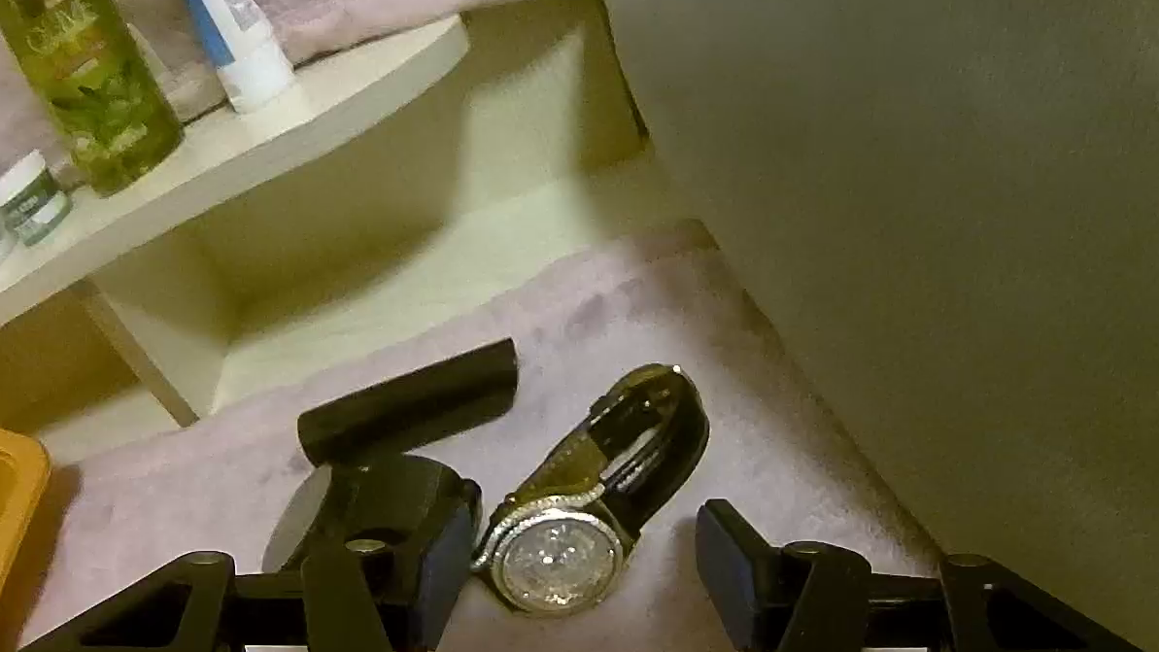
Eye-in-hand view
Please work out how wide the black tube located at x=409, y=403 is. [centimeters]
2.4 centimeters
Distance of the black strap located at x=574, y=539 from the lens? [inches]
6.6 inches
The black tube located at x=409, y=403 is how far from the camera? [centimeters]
23.0 centimeters
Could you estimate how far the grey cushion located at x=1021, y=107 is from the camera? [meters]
0.092 meters
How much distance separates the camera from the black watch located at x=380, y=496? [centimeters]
16.6 centimeters
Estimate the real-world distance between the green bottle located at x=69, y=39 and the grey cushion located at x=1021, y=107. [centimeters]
29.7 centimeters
